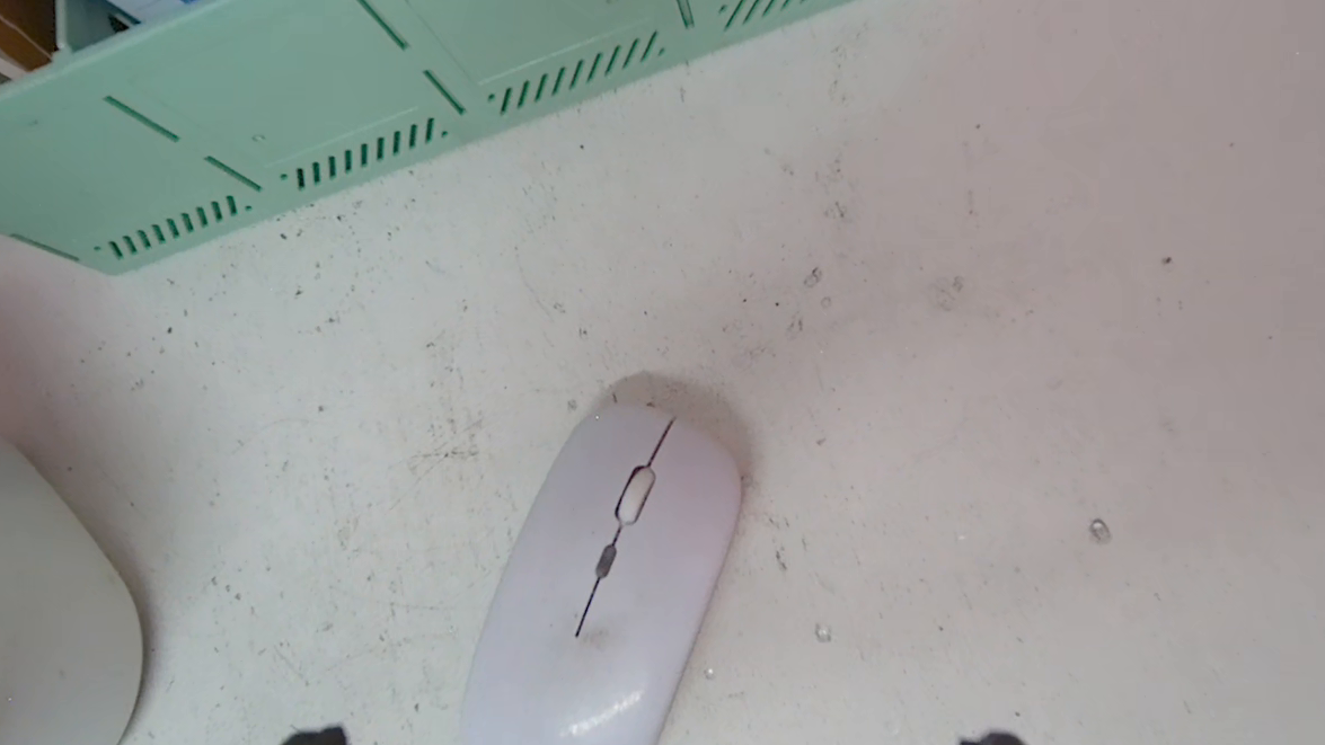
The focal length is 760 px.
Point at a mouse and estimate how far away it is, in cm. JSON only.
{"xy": [601, 600], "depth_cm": 20.5}
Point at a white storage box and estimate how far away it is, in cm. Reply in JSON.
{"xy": [44, 605], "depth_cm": 22.5}
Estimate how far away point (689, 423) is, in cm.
22.3
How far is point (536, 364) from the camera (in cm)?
25.2
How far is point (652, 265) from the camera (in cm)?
25.0
